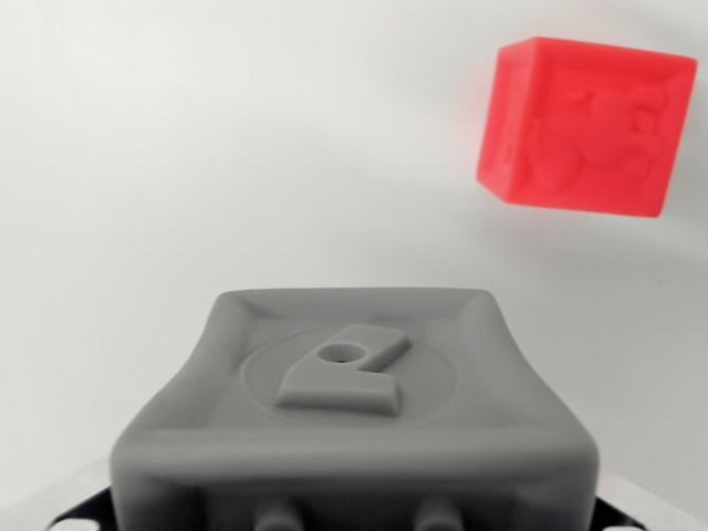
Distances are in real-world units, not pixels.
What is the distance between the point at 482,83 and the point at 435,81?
0.020 m

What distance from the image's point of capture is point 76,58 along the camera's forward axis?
0.230 meters

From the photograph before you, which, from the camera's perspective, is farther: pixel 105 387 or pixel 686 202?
pixel 105 387

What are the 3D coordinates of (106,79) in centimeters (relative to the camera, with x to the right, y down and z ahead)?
(-10.5, -7.7, 23.2)

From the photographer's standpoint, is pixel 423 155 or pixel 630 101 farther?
pixel 423 155

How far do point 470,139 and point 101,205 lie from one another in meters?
0.162

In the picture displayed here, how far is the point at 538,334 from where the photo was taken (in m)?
0.261

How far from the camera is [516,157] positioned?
0.190 m

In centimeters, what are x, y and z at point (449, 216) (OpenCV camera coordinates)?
(3.8, -2.2, 24.6)

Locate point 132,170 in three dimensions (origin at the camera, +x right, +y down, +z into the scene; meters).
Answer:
(-0.099, -0.041, 0.242)

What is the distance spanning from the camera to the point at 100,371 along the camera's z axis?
0.879 feet

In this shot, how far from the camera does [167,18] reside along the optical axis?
0.740ft

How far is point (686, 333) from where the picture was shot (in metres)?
0.260

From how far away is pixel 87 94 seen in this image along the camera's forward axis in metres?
0.234

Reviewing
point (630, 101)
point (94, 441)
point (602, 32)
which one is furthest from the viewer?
point (94, 441)

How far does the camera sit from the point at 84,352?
265 millimetres

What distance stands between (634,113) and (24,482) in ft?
1.056

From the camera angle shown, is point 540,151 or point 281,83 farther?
point 281,83

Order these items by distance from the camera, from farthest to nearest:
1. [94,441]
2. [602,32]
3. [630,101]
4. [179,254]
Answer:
[94,441], [179,254], [602,32], [630,101]

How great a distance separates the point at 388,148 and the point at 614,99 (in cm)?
8.9

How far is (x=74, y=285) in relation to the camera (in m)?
0.256

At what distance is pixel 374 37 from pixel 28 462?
0.263m

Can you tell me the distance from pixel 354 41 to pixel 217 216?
94mm
